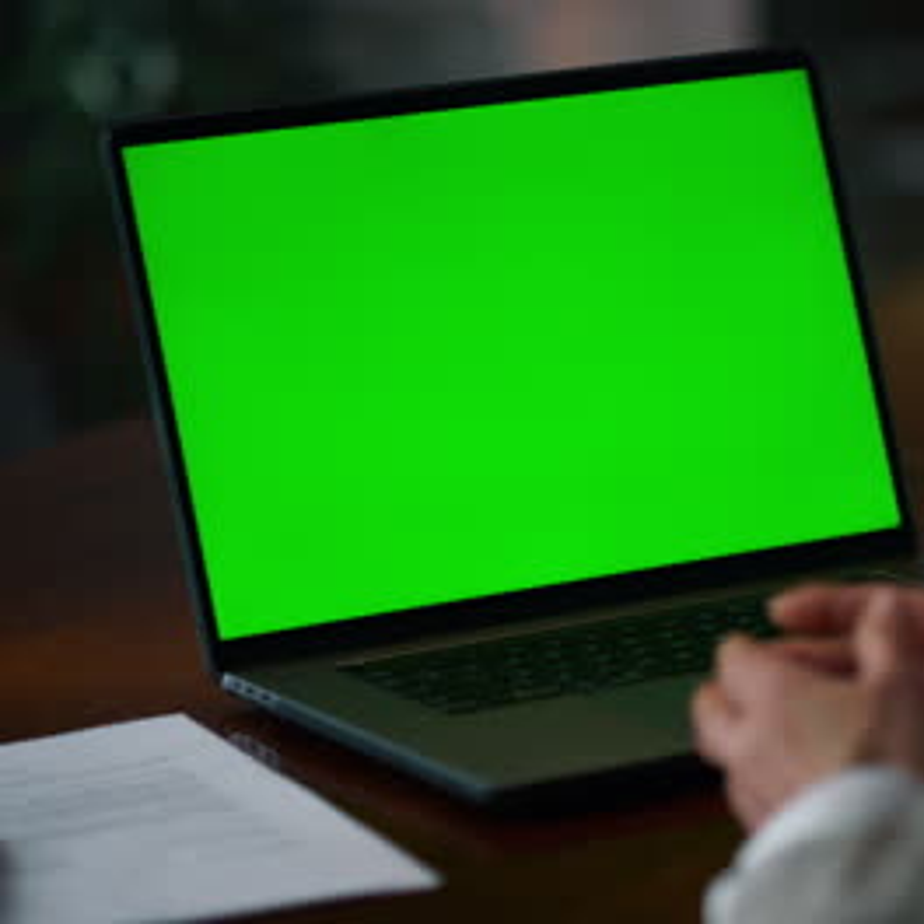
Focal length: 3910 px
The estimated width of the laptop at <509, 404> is 1.1 feet.
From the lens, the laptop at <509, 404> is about 6.0 feet away.
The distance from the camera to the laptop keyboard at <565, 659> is 5.7 feet.
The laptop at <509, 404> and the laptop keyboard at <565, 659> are 0.5 feet apart.
